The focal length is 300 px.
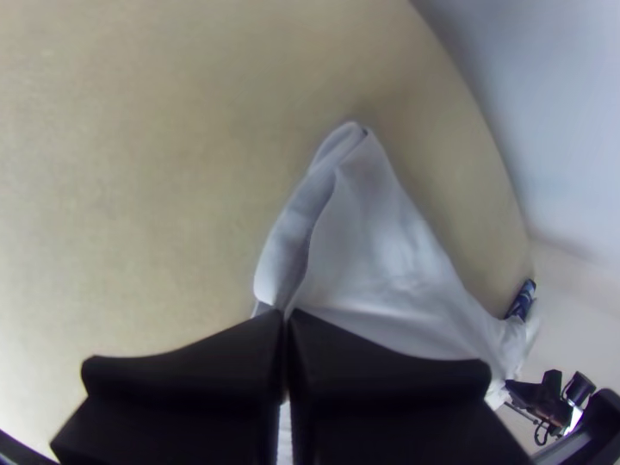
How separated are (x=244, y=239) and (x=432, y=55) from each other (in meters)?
0.191

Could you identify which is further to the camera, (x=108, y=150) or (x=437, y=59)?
(x=437, y=59)

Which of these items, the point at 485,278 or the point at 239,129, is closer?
the point at 239,129

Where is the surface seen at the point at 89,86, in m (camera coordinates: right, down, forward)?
(-0.080, -0.056, 0.078)

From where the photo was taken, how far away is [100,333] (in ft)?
0.338

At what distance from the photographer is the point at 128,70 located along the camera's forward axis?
8.5 cm

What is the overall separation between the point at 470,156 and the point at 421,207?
0.093 m

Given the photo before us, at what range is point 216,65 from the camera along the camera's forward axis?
0.105m

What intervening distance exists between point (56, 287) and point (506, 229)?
1.608 feet

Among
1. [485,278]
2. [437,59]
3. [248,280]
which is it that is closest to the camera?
[248,280]

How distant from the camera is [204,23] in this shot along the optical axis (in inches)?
3.77

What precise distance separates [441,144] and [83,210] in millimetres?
231

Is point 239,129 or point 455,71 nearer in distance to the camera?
point 239,129

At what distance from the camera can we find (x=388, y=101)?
0.543 ft

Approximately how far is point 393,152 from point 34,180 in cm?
19.0

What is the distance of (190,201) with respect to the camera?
0.379ft

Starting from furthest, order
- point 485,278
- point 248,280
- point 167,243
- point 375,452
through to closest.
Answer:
point 485,278 → point 248,280 → point 167,243 → point 375,452

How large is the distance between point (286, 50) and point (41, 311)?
162 mm

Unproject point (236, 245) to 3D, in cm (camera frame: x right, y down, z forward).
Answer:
(-3.4, 0.6, 13.3)

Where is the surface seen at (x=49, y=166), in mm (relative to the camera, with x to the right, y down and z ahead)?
(-96, -26, 77)

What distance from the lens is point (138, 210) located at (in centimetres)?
10.3

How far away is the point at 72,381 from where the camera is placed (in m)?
0.097

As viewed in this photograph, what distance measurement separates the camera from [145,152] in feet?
0.326
